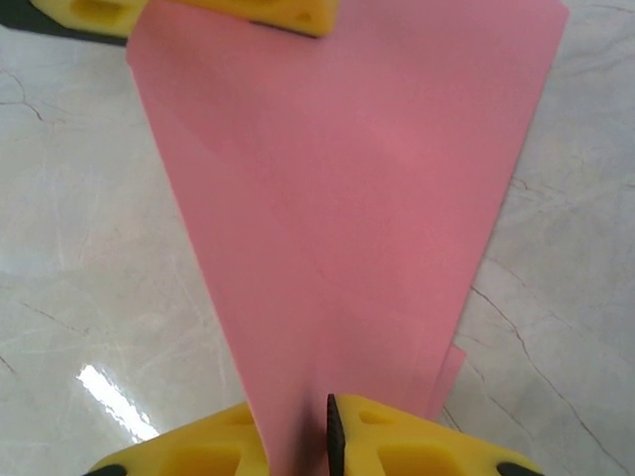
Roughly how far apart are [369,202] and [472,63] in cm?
4.9

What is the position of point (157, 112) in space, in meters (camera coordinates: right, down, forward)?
(-0.050, -0.039, 0.138)

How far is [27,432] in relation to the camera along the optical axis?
4.52 inches

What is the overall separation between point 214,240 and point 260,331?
0.03m

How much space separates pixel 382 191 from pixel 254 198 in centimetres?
3.5

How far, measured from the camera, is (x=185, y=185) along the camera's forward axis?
13.0 cm

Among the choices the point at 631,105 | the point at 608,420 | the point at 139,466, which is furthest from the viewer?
the point at 631,105

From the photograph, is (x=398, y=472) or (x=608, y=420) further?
(x=608, y=420)

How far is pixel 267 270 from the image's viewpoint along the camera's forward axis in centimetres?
11.7

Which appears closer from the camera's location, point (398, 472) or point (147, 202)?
point (398, 472)

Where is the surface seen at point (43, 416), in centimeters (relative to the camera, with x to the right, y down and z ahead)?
(-7.4, 4.8, 11.6)

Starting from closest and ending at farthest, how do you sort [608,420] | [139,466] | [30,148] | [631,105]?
[139,466], [608,420], [631,105], [30,148]

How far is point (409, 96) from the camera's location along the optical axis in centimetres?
12.6

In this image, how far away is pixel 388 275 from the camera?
112mm

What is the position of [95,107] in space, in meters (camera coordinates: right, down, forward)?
(-0.073, -0.043, 0.144)

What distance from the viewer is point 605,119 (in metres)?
0.12

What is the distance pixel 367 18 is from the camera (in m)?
0.14

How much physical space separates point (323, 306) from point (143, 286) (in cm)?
5.1

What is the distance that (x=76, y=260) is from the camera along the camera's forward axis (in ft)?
0.42

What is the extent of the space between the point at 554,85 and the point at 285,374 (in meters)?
0.10

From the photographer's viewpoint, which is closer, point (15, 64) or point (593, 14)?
point (593, 14)

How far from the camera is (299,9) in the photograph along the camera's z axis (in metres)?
0.09

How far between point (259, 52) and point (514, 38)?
0.07 metres
